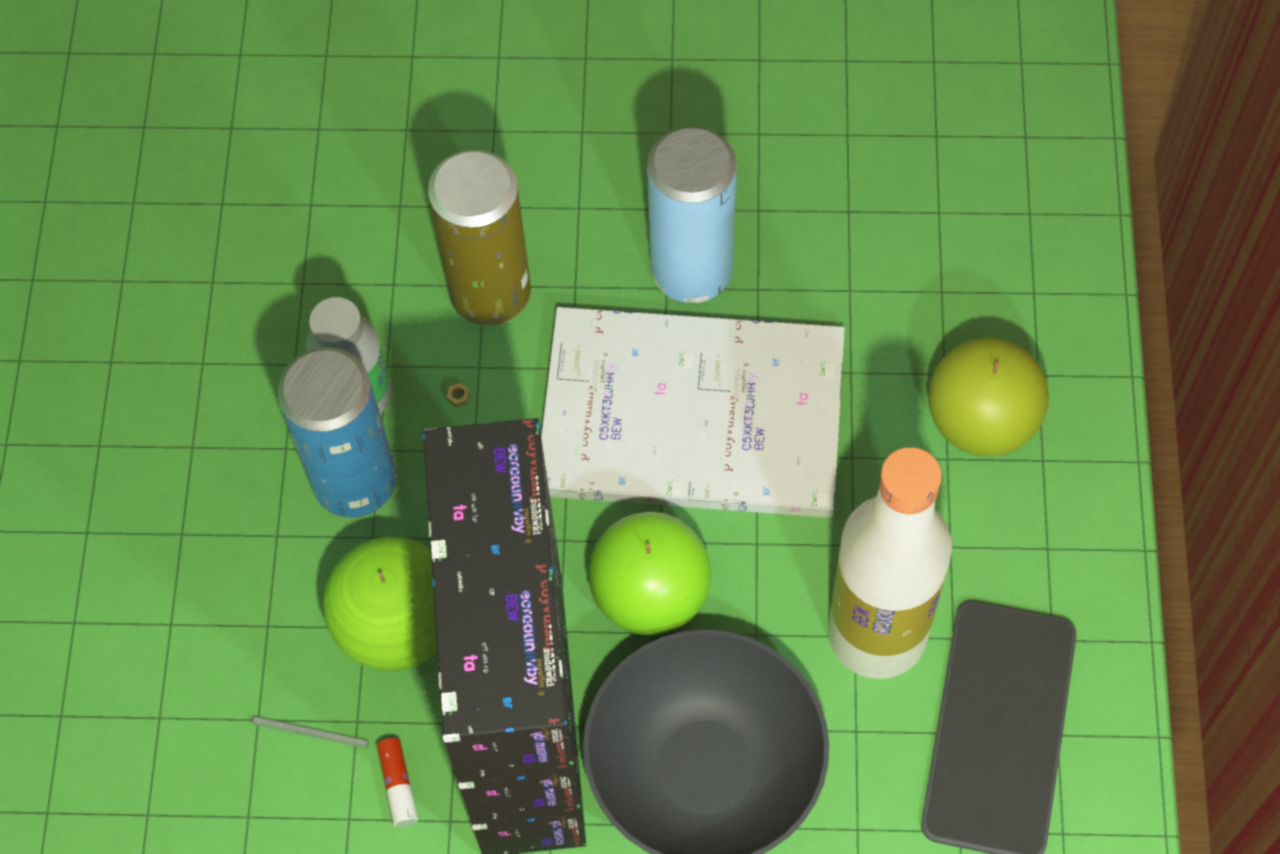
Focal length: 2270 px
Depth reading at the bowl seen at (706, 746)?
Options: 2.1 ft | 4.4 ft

4.4 ft

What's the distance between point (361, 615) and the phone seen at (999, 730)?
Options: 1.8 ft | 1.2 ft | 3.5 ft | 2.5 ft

1.2 ft

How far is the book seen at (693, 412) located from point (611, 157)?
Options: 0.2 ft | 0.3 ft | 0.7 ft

0.7 ft

